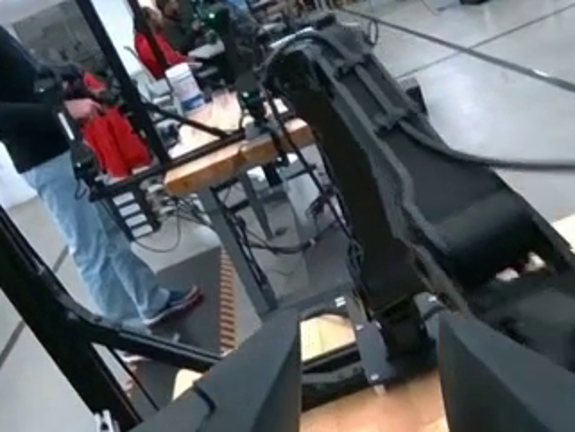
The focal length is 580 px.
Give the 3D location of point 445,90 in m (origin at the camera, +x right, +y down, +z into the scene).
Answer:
(1.194, -0.945, 4.362)

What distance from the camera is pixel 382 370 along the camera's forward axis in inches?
27.20

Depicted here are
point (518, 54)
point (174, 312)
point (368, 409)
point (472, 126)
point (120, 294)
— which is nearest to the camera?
point (368, 409)

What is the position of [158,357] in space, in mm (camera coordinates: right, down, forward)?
(-147, 162, 670)

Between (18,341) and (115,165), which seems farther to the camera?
(18,341)

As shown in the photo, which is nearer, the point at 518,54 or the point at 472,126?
the point at 472,126

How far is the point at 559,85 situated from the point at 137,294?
289.3 centimetres

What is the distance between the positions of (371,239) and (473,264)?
0.28 meters

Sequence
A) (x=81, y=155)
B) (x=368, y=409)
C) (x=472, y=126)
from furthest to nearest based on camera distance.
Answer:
1. (x=472, y=126)
2. (x=81, y=155)
3. (x=368, y=409)

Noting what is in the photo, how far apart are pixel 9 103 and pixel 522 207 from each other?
199.3cm

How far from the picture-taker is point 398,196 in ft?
1.25

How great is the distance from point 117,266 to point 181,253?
3.381 ft

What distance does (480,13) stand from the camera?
5647 millimetres

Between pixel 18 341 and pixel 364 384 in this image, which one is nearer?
pixel 364 384

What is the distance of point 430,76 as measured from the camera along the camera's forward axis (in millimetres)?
4814

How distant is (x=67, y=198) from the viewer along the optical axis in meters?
2.10

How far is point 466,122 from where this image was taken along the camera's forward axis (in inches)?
143.73

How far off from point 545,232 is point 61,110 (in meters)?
1.94

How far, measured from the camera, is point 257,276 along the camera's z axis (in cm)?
200.9

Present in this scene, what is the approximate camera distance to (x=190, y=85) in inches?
105.67

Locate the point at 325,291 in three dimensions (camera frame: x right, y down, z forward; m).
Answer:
(0.148, 0.291, 2.236)

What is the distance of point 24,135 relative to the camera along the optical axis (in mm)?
2024

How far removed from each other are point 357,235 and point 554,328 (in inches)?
13.20
